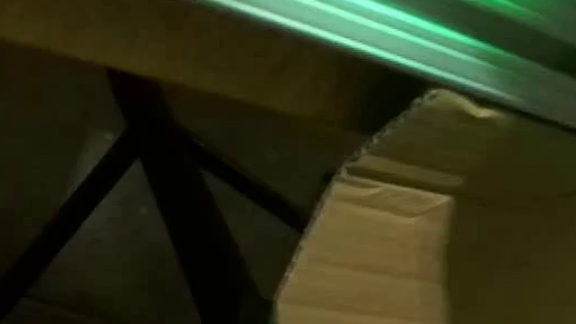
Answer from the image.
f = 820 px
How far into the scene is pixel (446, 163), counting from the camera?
The depth of pixel (446, 163) is 270 millimetres.
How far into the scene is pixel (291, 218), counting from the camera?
The depth of pixel (291, 218) is 919 millimetres.
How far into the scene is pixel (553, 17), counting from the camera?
The depth of pixel (553, 17) is 238 millimetres.
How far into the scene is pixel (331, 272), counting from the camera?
The depth of pixel (331, 272) is 285 millimetres.
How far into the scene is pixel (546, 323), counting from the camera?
The depth of pixel (546, 323) is 347 millimetres.
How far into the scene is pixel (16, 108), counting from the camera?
The depth of pixel (16, 108) is 1040 millimetres.
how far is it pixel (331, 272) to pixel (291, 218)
Pixel (331, 272) and pixel (291, 218) sit about 635 millimetres from each other.
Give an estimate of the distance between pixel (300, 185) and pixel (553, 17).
The 3D distance between pixel (300, 185) and pixel (553, 17) comes to 975 millimetres.
